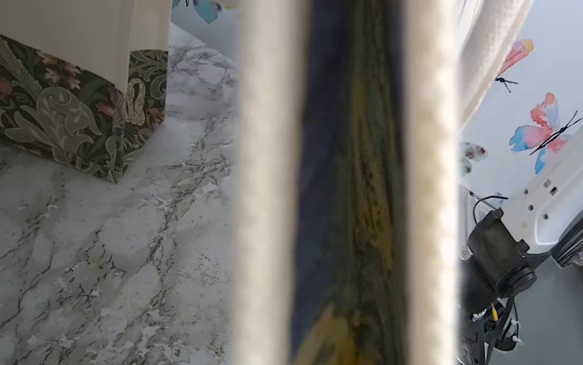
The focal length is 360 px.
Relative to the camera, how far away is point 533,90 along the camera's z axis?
22.73 inches

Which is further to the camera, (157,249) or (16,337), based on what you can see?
(157,249)

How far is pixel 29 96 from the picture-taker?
0.40 m

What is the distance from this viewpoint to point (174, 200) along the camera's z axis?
0.45m

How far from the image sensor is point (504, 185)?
0.68 m

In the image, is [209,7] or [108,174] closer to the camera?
[108,174]

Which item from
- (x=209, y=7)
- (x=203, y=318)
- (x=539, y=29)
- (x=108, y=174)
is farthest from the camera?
(x=209, y=7)

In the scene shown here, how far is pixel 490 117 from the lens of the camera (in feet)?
2.06

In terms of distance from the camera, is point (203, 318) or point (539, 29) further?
point (539, 29)

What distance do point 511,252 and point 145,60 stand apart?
44.5 cm

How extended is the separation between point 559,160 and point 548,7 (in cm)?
35.2

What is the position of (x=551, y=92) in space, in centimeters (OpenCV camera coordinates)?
(45.6, -15.4, 56.6)

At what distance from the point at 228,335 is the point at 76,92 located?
0.25 metres

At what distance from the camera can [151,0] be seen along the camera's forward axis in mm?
410

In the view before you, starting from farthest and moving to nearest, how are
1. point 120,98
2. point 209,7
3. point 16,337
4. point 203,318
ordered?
point 209,7 > point 120,98 > point 203,318 > point 16,337

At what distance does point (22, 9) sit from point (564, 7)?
25.86 inches

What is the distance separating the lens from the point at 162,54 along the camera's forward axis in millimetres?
465

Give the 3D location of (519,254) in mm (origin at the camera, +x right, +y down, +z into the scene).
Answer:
(250, 73, 347)

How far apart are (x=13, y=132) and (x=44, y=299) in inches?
6.52

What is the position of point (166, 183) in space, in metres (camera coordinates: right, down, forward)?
(-0.133, 0.004, 0.460)

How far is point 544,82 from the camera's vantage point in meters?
0.56

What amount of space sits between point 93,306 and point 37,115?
17.8 centimetres

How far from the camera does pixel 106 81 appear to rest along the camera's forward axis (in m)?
0.39
